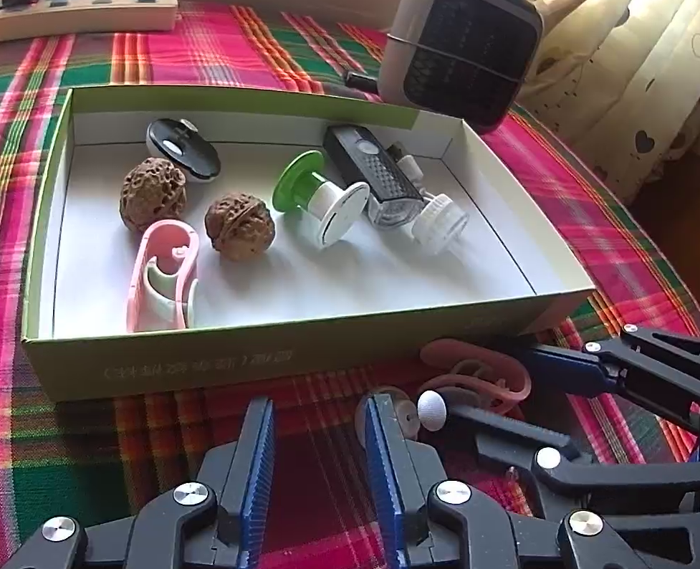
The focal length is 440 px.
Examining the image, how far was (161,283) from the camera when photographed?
143 millimetres

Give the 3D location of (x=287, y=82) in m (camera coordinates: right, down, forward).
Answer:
(-0.045, -0.155, 0.310)

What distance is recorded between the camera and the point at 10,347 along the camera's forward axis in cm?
11.8

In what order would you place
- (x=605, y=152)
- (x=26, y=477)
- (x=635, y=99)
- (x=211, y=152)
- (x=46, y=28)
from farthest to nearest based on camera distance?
(x=605, y=152) → (x=635, y=99) → (x=46, y=28) → (x=211, y=152) → (x=26, y=477)

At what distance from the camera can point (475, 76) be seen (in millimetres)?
305

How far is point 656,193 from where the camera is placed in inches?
33.55

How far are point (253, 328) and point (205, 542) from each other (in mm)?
61

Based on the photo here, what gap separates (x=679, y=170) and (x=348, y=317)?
105.3 cm

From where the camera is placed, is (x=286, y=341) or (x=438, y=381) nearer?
(x=286, y=341)

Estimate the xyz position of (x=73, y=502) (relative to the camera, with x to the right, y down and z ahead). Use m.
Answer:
(-0.079, 0.063, 0.098)

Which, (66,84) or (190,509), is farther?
(66,84)

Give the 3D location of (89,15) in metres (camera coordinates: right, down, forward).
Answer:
(-0.218, -0.235, 0.279)

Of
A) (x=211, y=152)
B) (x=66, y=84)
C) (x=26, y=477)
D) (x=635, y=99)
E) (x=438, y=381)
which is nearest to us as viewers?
(x=26, y=477)

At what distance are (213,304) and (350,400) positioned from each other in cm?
6.2

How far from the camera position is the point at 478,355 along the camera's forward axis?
0.172 metres

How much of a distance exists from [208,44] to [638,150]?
85.2 cm

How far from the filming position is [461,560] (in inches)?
2.42

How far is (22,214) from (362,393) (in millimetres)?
165

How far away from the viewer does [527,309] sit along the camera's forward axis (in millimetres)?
180

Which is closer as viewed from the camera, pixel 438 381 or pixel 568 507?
pixel 568 507

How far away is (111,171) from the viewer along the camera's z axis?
18.4 centimetres

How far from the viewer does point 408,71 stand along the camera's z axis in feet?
0.980

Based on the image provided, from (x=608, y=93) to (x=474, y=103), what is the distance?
527mm
